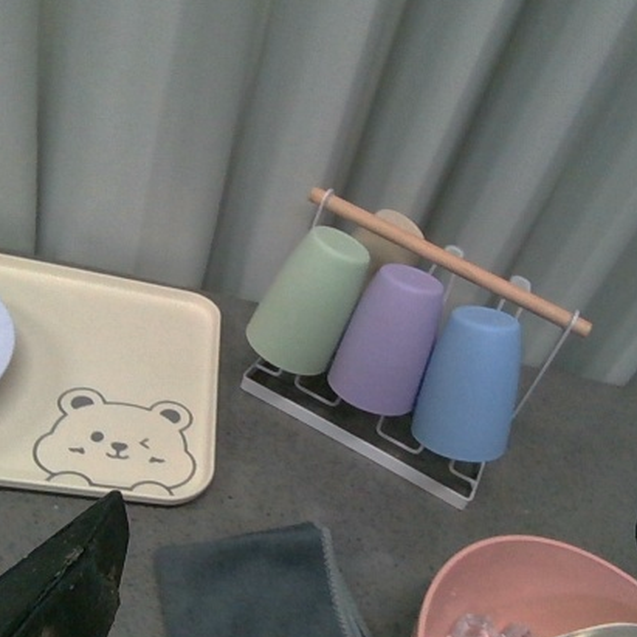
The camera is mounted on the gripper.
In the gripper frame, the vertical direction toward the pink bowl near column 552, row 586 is down.
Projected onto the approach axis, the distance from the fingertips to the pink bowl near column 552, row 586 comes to 21 cm.
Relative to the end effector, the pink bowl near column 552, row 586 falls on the right.
